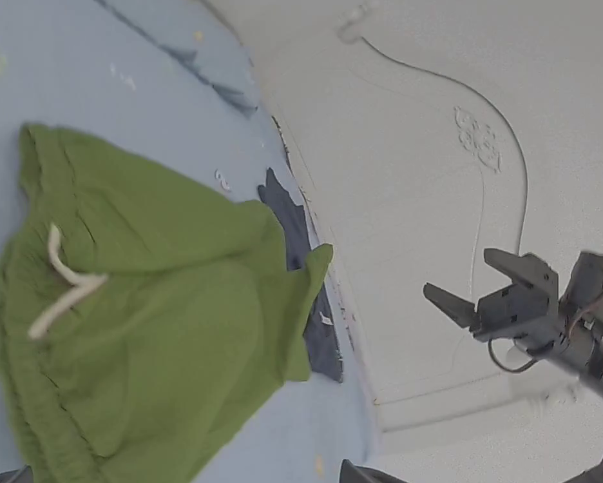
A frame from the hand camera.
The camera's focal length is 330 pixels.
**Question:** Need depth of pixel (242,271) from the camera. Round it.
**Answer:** 40 cm

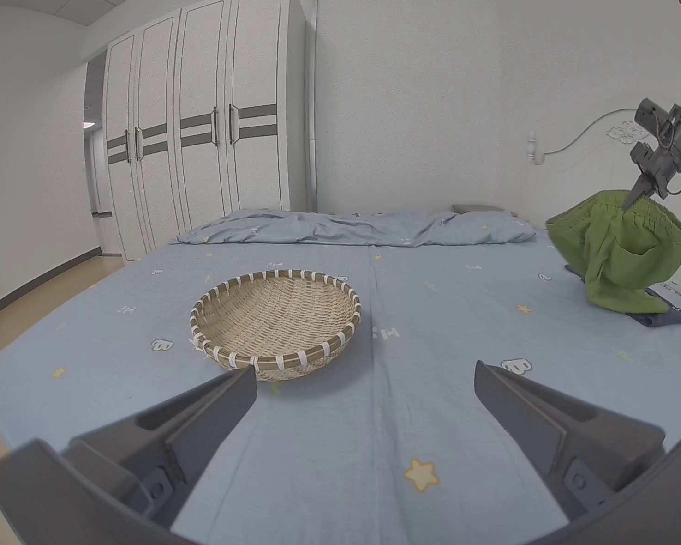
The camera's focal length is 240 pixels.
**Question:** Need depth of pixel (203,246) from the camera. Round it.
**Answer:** 94 cm

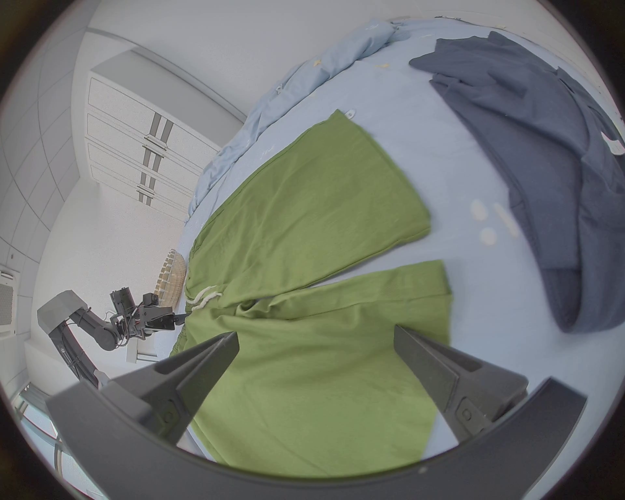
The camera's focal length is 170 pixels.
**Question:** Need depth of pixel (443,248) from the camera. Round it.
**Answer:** 9 cm

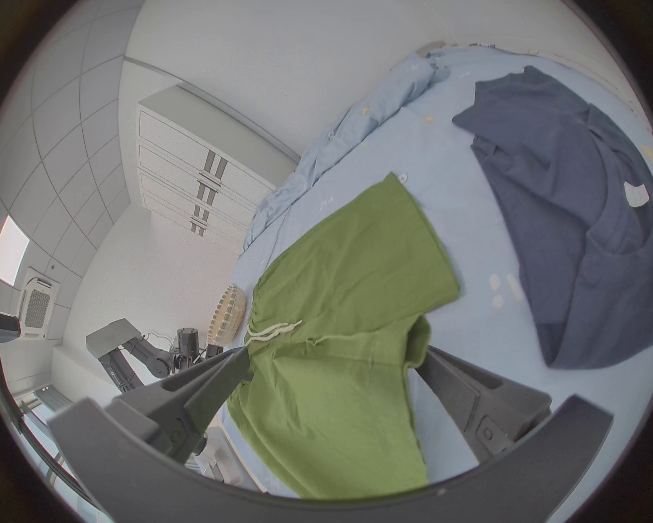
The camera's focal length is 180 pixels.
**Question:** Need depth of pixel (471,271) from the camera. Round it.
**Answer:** 14 cm

